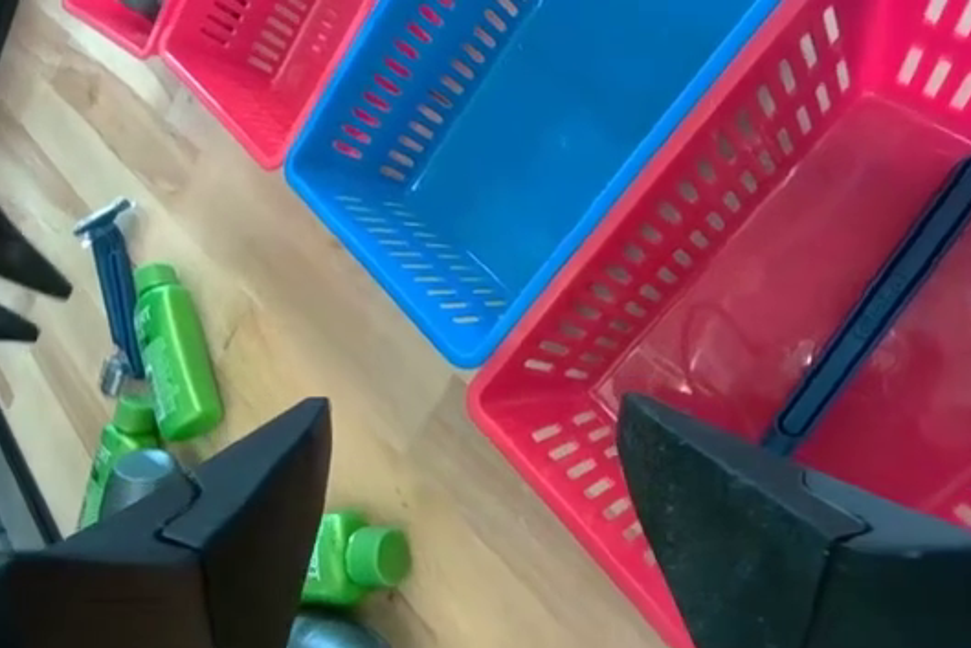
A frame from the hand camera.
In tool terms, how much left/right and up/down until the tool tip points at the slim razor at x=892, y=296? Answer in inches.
4.5 inches right; 0.3 inches up.
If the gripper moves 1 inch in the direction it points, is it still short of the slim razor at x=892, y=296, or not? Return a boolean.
True
